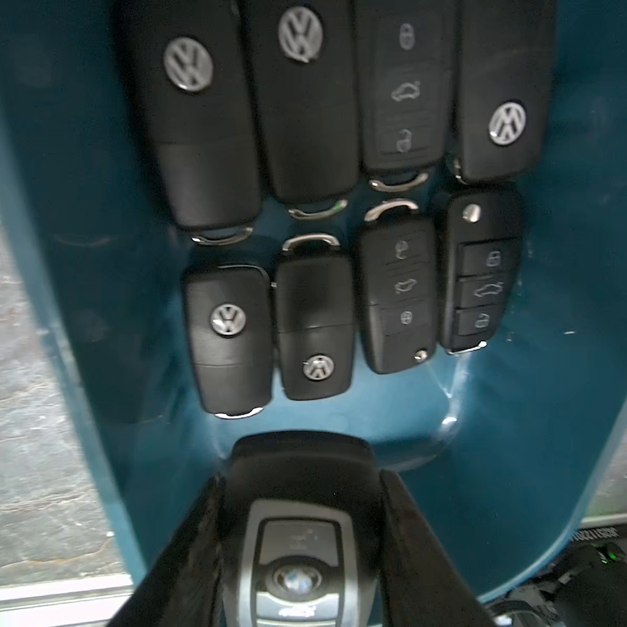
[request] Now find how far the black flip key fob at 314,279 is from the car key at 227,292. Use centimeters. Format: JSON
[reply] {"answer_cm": 3.2}
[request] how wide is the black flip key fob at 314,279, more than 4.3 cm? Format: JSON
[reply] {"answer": false}
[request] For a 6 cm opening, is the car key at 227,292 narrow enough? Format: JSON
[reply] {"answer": true}
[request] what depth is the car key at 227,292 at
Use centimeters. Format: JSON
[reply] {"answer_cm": 12.5}
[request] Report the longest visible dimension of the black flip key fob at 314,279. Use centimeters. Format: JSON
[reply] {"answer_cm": 6.6}
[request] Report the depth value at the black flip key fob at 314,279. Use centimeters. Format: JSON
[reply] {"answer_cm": 12.9}
